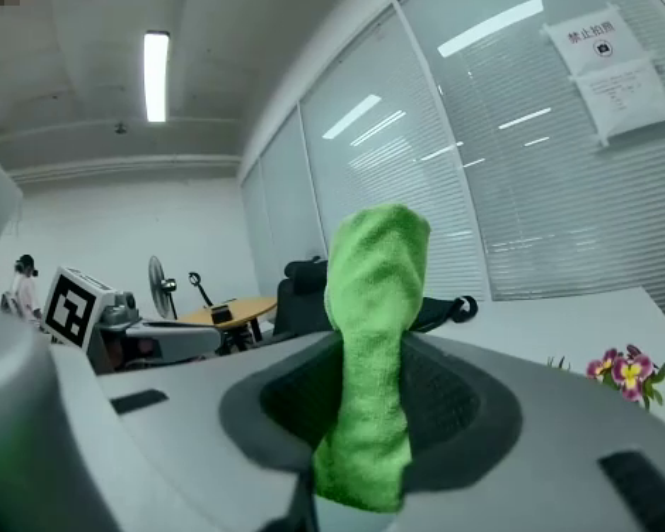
The scene depth at the spot at pixel (316, 377) is 0.3 feet.
From where the picture was taken, the cloth at (371, 351) is about 0.3 feet away.
The straight-line distance between the spot at pixel (546, 280) and the spot at pixel (316, 377) is 3.0 feet.
The spot at pixel (241, 178) appears at a camera distance of 10.2 feet.
The distance from the spot at pixel (326, 221) to the cloth at (371, 351) is 4.9 feet.
Looking at the spot at pixel (285, 235) and the spot at pixel (287, 306), the one further back is the spot at pixel (285, 235).
The scene depth at the spot at pixel (193, 316) is 6.3 feet.
